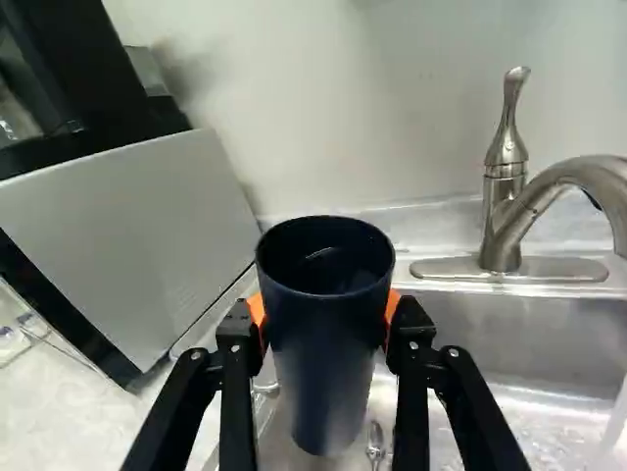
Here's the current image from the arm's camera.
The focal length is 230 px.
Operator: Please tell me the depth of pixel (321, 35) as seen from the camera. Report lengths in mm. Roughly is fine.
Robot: 382
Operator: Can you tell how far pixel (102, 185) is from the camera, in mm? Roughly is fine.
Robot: 308
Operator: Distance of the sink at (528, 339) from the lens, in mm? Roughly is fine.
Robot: 354
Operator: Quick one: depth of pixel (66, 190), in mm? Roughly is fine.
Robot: 275
